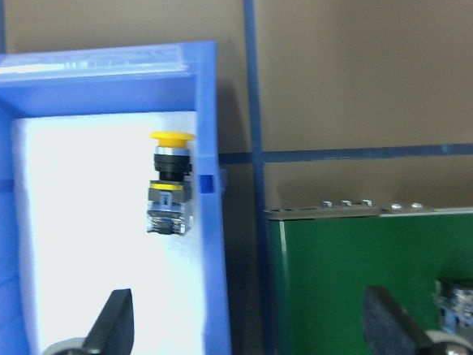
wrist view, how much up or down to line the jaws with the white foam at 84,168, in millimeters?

Up: 33 mm.

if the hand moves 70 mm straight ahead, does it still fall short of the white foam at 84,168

Yes.

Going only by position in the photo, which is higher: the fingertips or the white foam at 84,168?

The white foam at 84,168.

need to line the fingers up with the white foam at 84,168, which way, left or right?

Left.

